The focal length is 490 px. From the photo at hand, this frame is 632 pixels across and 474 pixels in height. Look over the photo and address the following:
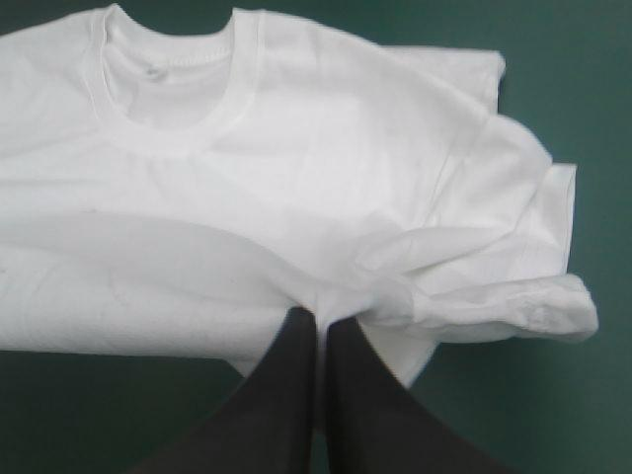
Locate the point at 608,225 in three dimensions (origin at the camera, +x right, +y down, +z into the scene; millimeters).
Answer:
(158, 6, 265)

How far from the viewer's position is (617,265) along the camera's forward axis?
0.853ft

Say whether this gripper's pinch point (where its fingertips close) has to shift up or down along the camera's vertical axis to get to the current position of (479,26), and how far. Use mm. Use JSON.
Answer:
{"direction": "up", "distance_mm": 151}

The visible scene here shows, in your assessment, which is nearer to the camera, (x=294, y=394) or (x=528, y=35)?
(x=294, y=394)

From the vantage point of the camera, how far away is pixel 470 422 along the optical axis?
0.873 feet

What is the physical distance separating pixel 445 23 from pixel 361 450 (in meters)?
0.308

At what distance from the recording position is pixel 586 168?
0.274 metres

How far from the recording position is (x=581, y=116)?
280 millimetres

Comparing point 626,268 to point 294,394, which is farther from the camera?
point 626,268

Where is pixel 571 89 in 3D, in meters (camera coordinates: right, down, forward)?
(0.148, -0.072, 0.285)

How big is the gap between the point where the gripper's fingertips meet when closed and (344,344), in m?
0.026

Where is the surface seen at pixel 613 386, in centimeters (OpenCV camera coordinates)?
(15.2, 8.8, 25.0)

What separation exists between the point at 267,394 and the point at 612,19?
31.0 cm

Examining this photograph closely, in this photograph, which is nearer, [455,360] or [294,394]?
[294,394]

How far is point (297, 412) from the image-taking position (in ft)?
0.252

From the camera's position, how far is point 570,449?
25.0cm

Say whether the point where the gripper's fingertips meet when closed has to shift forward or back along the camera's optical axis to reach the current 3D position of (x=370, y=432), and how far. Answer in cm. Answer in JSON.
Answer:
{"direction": "back", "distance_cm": 5.3}

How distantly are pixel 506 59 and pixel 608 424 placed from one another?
0.688 feet

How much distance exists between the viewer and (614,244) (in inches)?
10.33

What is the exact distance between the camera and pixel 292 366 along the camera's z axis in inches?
3.50

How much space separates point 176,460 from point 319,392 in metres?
0.053

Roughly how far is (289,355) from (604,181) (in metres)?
0.245

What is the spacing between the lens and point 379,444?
0.216 feet

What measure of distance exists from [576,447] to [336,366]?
22.3cm

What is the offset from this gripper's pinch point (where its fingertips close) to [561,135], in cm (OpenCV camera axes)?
(14.0, -7.7, 15.9)
